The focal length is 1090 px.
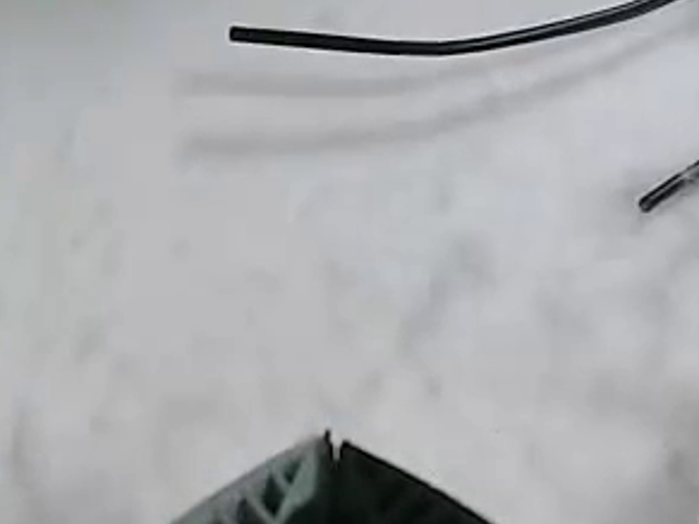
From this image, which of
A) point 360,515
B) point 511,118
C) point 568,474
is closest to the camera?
point 360,515

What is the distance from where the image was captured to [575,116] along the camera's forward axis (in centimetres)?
21.7

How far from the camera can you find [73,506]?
18.9 cm

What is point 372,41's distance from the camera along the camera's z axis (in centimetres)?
22.9

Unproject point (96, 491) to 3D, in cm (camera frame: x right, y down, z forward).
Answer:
(-4.3, 3.9, 18.9)

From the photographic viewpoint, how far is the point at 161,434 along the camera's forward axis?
0.635 feet

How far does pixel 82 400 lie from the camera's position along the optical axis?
198 mm

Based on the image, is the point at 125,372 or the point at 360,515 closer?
the point at 360,515

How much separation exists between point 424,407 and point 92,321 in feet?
0.213

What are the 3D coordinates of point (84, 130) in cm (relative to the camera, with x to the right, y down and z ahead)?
(-5.5, -2.8, 22.9)

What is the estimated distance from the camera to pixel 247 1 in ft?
0.794

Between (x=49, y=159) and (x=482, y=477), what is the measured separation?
111 mm

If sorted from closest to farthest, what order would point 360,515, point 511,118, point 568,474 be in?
point 360,515, point 568,474, point 511,118

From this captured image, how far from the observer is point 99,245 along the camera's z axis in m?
0.215

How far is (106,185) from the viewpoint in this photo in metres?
0.222

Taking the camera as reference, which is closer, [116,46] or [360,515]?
[360,515]

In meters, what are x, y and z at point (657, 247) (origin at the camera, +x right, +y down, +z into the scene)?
(0.057, -0.003, 0.200)

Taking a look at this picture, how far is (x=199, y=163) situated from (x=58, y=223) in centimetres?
3.0

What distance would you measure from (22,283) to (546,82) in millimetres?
112

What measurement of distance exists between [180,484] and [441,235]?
67 millimetres

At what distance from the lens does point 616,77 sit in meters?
0.221

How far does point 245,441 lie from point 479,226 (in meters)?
0.060

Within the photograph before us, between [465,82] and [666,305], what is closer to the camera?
[666,305]
